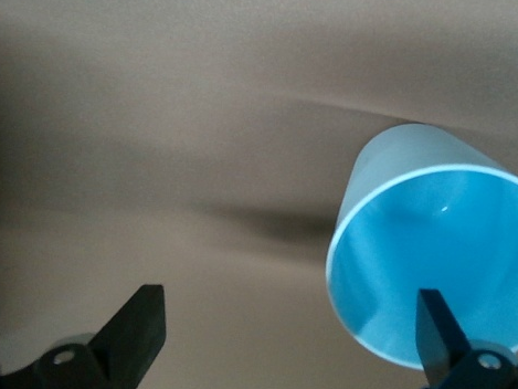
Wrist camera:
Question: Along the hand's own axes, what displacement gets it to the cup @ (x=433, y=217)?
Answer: 6.8 cm to the right, 2.3 cm up and 5.4 cm forward.

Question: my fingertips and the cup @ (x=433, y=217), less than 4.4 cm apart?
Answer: No.

